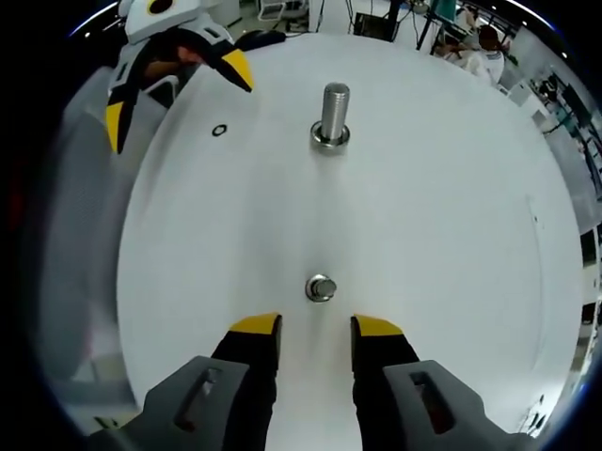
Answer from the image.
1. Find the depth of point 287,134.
18.0 centimetres
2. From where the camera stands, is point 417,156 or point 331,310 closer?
Point 331,310
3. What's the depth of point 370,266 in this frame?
14.3 centimetres
